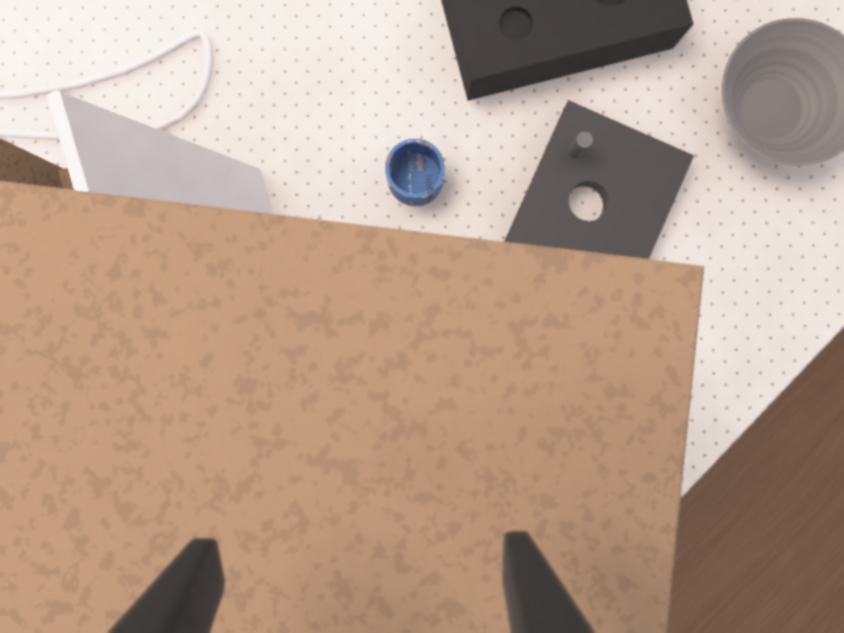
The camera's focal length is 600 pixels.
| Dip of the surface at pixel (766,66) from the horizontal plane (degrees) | 46 |
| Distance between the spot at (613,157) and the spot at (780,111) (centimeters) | 12 |
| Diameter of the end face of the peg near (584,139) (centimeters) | 1 |
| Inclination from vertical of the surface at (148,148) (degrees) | 15 |
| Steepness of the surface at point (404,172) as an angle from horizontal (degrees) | 0 |
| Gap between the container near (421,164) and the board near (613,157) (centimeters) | 5 |
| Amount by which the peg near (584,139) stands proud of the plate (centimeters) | 2 |
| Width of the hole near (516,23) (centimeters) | 2 |
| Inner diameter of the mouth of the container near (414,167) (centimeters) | 3 |
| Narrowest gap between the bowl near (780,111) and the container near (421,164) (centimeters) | 17 |
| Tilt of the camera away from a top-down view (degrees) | 2 |
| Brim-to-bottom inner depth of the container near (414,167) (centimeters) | 2 |
